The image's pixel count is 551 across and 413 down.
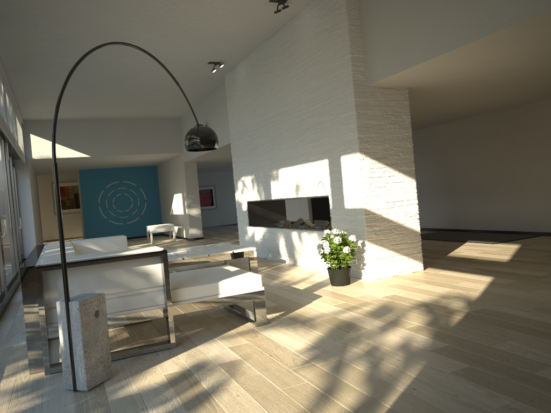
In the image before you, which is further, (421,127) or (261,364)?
(421,127)

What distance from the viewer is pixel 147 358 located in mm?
2947

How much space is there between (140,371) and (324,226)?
365cm

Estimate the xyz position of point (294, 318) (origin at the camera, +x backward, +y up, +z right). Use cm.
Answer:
(-360, -89, 14)

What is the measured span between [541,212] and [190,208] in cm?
775

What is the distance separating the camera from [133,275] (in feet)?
10.1

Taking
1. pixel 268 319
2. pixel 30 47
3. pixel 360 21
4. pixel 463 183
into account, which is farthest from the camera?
pixel 463 183

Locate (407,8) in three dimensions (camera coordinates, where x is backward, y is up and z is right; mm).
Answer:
(-4191, 1688, 1156)

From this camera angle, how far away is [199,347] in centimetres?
307

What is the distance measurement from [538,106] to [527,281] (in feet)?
12.4

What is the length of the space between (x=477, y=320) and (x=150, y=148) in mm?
9660

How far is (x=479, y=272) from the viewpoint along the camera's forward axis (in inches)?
184

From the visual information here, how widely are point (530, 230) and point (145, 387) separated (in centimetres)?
651

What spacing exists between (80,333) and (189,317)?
151 cm

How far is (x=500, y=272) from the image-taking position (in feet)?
15.2

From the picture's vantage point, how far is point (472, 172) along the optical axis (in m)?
8.05

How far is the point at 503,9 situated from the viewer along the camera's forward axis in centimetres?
332

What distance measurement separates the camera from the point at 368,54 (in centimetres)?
475

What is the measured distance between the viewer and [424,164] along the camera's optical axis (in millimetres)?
9073

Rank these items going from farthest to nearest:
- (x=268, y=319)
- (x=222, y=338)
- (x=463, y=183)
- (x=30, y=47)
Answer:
1. (x=463, y=183)
2. (x=30, y=47)
3. (x=268, y=319)
4. (x=222, y=338)

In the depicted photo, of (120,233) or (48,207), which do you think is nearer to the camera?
(120,233)

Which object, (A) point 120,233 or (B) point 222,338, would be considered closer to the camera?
(B) point 222,338

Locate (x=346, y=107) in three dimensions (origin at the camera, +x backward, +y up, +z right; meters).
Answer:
(-4.88, 0.95, 0.73)
